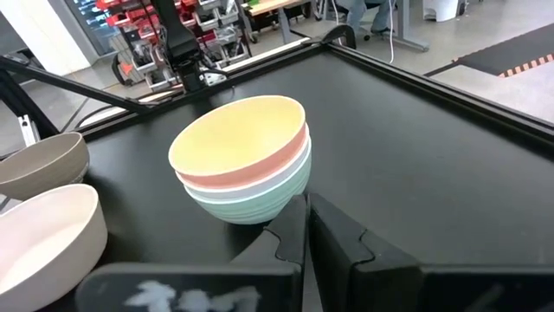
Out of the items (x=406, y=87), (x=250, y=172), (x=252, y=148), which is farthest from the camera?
(x=406, y=87)

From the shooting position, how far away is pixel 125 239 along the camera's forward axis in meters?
0.36

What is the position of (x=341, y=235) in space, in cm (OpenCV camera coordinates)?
(1.6, 2.0, 7.0)

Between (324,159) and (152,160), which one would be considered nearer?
(324,159)

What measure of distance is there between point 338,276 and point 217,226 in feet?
0.96

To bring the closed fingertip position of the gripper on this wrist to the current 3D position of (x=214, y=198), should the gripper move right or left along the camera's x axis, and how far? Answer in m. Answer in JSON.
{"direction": "left", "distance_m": 0.071}

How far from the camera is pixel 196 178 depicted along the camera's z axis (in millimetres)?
247

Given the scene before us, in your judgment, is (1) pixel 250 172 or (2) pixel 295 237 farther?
(1) pixel 250 172

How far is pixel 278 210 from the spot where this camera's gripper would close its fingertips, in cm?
17.3

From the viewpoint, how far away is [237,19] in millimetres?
1897

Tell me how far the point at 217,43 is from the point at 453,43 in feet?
6.21

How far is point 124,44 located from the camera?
2.01 metres

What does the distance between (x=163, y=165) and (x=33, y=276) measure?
245mm

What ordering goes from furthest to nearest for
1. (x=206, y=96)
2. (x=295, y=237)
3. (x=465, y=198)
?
(x=206, y=96)
(x=465, y=198)
(x=295, y=237)

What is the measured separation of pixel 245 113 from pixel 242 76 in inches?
15.15

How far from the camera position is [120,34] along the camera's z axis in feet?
6.04

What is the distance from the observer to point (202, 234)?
338mm

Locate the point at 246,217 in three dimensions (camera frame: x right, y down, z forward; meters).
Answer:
(-0.033, 0.060, 0.275)

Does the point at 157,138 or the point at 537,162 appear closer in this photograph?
the point at 537,162

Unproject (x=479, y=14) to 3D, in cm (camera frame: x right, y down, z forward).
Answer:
(187.2, -132.5, 257.5)

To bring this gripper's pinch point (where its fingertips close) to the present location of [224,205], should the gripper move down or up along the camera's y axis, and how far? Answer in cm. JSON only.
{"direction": "down", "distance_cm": 2.8}

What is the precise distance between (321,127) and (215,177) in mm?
250

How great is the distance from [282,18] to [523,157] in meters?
2.05

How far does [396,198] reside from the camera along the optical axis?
303mm

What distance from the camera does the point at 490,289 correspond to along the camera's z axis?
0.04 metres

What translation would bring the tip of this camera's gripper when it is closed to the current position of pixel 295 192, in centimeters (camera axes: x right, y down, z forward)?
(0.6, 1.8, 17.3)

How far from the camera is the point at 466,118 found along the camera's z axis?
0.37m
